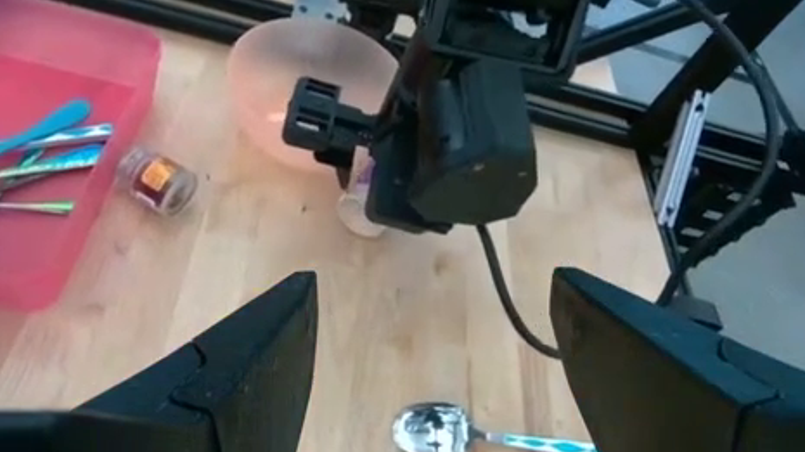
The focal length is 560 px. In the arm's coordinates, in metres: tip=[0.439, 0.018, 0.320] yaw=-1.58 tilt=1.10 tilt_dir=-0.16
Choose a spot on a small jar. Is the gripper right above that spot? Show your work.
Small jar: pixel (158, 180)
Spot straight below the gripper: below the picture
Offset right in the picture ≈ -0.114 m
Offset up in the picture ≈ 0.237 m
Picture right, in the arm's axes = (cos(yaw), sin(yaw)) = (cos(-1.58), sin(-1.58)) = (-0.009, -1.000)
Picture up, in the arm's axes = (-sin(yaw), cos(yaw)) = (1.000, -0.009)
Move = offset right × picture right + offset up × picture up = -0.114 × (-0.009, -1.000) + 0.237 × (1.000, -0.009) = (0.238, 0.112) m
Goal = tip + move = (0.439, 0.018) + (0.238, 0.112) = (0.677, 0.130) m
Distance to move = √(0.238² + 0.112²) = 0.263 m
Lined up (within 0.02 m)? 0.263 ≥ 0.02, so no
